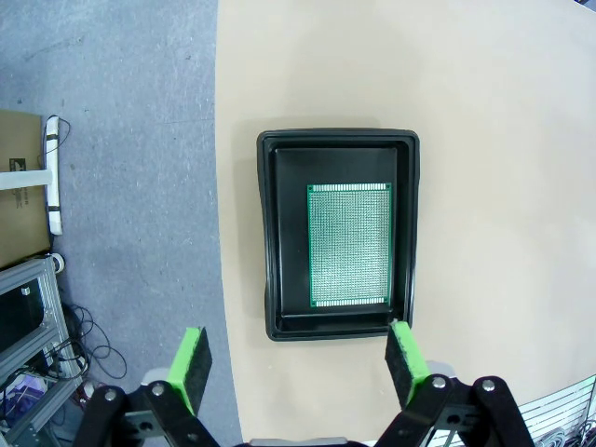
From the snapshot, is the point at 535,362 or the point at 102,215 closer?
the point at 535,362

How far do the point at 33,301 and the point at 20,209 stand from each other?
0.375 m

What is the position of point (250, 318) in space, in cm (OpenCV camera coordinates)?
(-4.9, 9.1, 32.8)

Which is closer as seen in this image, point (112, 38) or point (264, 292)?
point (264, 292)

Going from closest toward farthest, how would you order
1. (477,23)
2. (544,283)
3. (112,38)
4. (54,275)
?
1. (477,23)
2. (544,283)
3. (112,38)
4. (54,275)

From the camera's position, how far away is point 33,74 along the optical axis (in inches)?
41.75

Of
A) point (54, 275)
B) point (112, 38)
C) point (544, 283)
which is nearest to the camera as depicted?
point (544, 283)

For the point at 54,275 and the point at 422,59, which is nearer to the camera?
the point at 422,59

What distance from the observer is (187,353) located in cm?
12.3

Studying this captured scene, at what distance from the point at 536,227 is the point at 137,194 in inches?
49.03

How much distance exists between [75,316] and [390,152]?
1.542 metres

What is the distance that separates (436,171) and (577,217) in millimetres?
226

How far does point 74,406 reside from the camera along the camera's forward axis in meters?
1.396

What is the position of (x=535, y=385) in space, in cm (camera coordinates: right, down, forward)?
(34.8, 23.0, 36.5)

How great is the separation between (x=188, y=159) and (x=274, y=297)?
996mm

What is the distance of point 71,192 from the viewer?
1169mm

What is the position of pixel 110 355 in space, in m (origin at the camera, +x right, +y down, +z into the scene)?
(-0.866, 0.585, 1.303)

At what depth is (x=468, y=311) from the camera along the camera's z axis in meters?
0.336

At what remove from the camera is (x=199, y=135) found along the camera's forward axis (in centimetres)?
115.0

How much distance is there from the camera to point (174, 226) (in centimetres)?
120.8

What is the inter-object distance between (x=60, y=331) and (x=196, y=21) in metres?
1.371

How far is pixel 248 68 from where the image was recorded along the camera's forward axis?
0.939ft

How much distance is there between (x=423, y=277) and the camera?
327 millimetres
